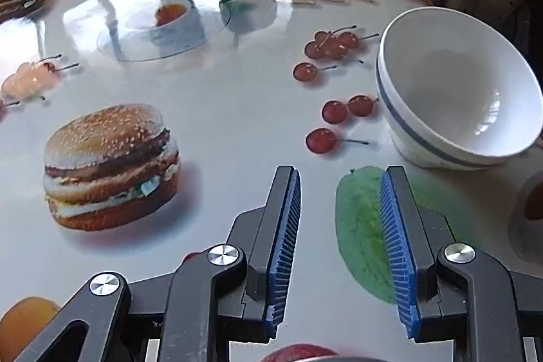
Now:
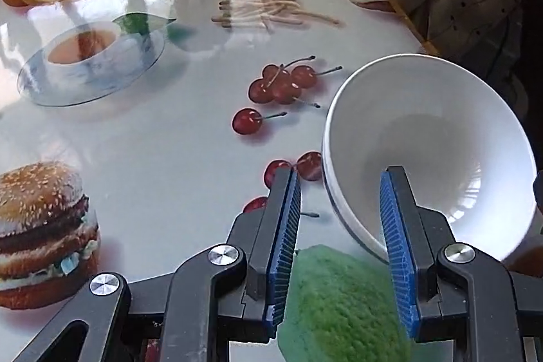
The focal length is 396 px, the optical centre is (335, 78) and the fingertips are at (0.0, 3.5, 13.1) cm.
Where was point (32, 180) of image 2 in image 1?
[114, 118]
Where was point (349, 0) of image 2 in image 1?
out of view
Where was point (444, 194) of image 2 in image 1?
[465, 124]
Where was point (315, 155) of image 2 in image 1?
[362, 97]
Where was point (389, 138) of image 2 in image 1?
[421, 76]
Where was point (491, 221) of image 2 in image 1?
[510, 140]
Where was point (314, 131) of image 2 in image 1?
[361, 79]
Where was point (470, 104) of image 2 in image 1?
[487, 50]
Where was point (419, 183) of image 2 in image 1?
[444, 117]
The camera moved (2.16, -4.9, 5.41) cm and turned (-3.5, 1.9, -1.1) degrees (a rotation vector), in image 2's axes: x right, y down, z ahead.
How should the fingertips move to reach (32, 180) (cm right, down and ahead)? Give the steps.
Same point in image 1: (114, 118)
Lens distortion: too large to triangulate
Estimated depth ≈ 17.6 cm
Right of the camera ≈ -17.8 cm
Down from the camera ≈ 6.0 cm
Offset = (right, down, depth) − fingertips = (-17.8, 6.0, 17.6) − (0.0, 3.5, 13.1) = (-17.8, 2.5, 4.5) cm
Would closing now pinch that exact spot? no
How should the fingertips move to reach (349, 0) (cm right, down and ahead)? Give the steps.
Same point in image 1: out of view, so can't triangulate
Estimated depth ≈ 31.9 cm
Right of the camera = (x − centre x) × depth / focal length = (349 − 335) × 31.9 / 396 = 1.1 cm
Down from the camera = (y − centre y) × depth / focal length = (0 − 78) × 31.9 / 396 = -6.3 cm
Offset = (right, down, depth) − fingertips = (1.1, -6.3, 31.9) − (0.0, 3.5, 13.1) = (1.1, -9.8, 18.8) cm
Would closing now pinch that exact spot? no
